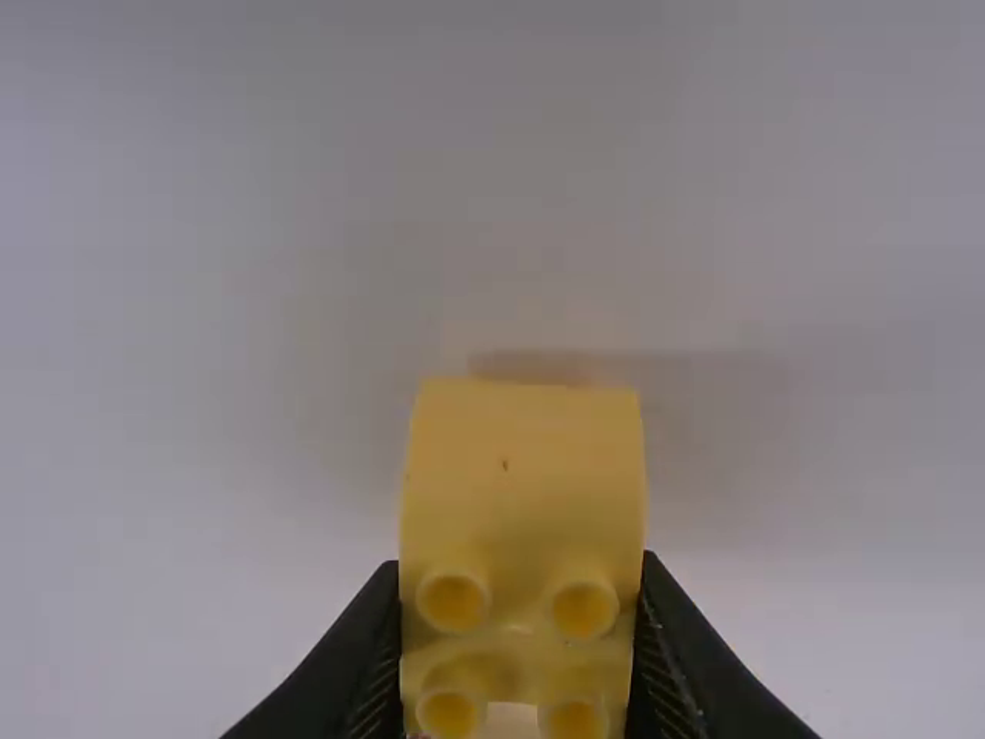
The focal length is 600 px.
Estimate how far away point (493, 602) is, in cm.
7.7
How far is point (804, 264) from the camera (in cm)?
9.0
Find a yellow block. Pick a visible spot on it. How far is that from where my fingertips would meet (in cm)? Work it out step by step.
Where the fingertips would meet: pixel (508, 593), depth ≈ 9.5 cm
Yellow block: pixel (524, 464), depth ≈ 8.1 cm
Ahead = object depth - fingertip depth = 8.1 - 9.5 = -1.4 cm
Right of the fingertips ≈ 0.2 cm
Down from the fingertips ≈ -2.3 cm
Distance = √(ahead² + right² + down²) = √((-1.4)² + 0.2² + (-2.3)²) = 2.7 cm
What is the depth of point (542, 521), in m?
0.078
